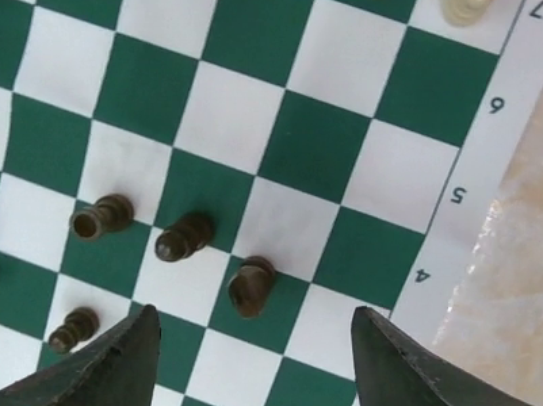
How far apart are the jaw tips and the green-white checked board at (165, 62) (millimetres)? Roughly 124 millimetres.
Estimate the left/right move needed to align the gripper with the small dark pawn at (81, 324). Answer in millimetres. 81 millimetres left or so.
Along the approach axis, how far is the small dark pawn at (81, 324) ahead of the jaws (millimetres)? Approximately 48 millimetres.
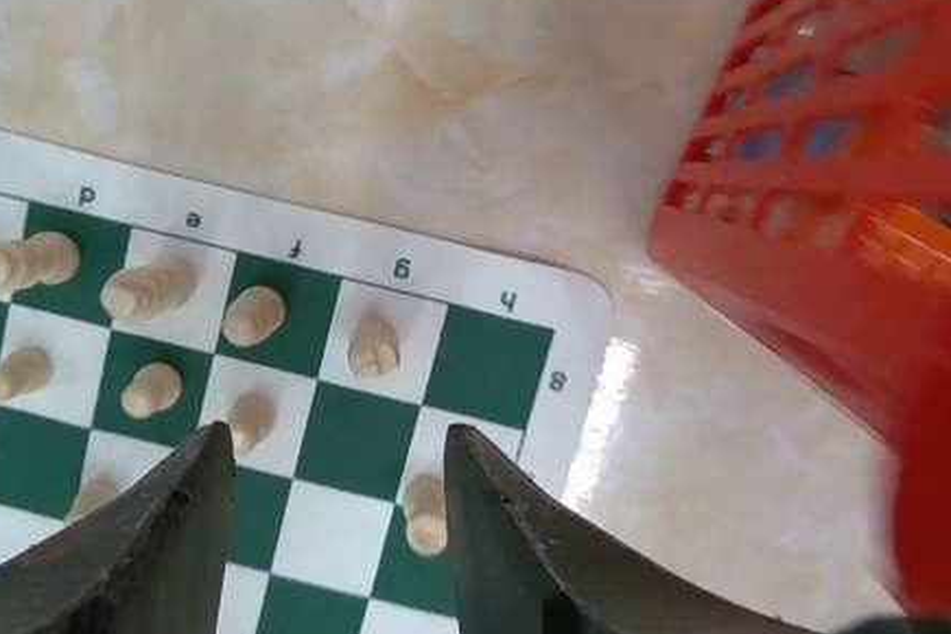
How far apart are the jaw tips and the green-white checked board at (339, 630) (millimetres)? Roughly 187 millimetres.
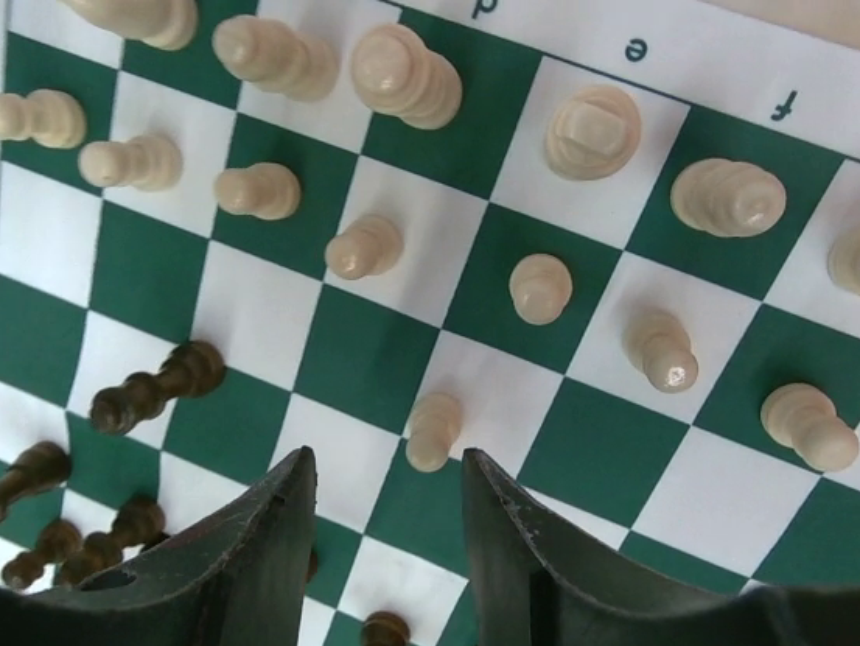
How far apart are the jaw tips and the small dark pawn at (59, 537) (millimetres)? Roughly 152 millimetres.
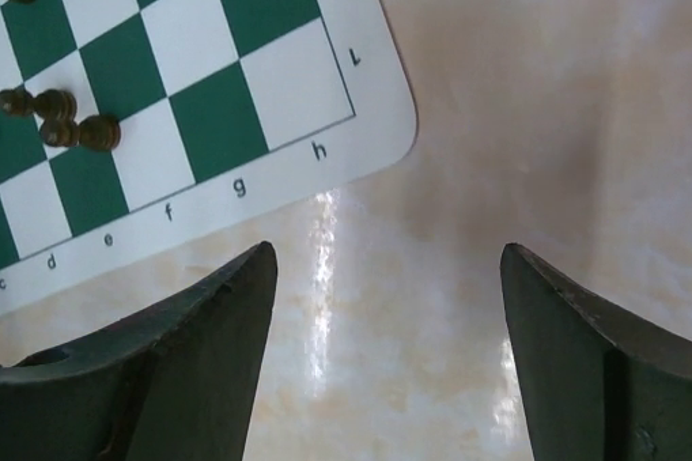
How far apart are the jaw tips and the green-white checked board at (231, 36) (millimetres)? Roughly 109 millimetres.
